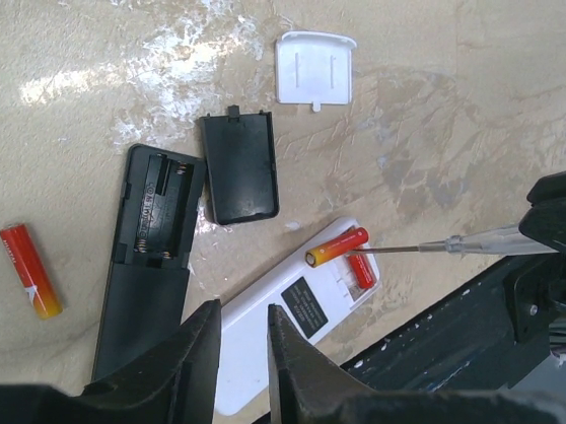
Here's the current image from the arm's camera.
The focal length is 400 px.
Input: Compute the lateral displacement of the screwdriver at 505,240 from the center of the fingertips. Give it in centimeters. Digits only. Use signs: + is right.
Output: +11.2
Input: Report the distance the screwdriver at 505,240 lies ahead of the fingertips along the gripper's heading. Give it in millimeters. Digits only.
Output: 33
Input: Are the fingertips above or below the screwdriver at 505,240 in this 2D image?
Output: below
